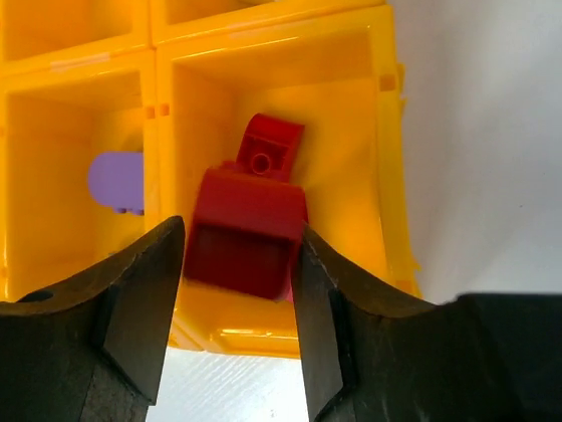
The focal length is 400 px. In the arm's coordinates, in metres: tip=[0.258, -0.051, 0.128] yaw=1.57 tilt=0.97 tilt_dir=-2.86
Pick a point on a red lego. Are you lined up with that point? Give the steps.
Red lego: pixel (251, 215)
Where the gripper would land if lowered straight down: (234, 227)
Offset right in the image ~ 0.007 m
Offset up in the image ~ 0.005 m
Image right, in the arm's axes = (cos(yaw), sin(yaw)) = (cos(1.57), sin(1.57)) = (0.001, 1.000)
Image up, in the arm's axes = (-sin(yaw), cos(yaw)) = (-1.000, 0.001)
Move = offset right * image right + offset up * image up = 0.007 * (0.001, 1.000) + 0.005 * (-1.000, 0.001) = (-0.005, 0.007) m
Target = tip + move = (0.258, -0.051) + (-0.005, 0.007) = (0.253, -0.044) m
Length of the move = sqrt((-0.005)**2 + 0.007**2) = 0.009 m
Lined up (within 0.02 m)? 0.009 < 0.02, so yes
